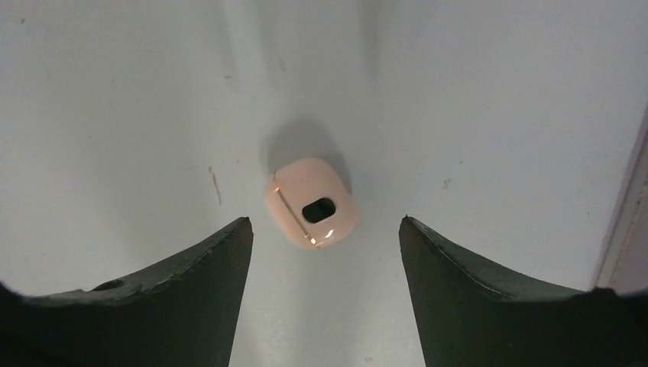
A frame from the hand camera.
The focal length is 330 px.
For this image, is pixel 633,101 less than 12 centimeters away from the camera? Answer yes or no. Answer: no
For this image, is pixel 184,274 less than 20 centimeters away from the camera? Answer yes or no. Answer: yes
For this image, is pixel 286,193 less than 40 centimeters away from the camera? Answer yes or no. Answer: yes
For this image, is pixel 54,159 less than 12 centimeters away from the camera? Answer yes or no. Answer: no
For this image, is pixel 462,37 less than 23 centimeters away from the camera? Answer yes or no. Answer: yes
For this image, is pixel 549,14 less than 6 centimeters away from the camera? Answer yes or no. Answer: no
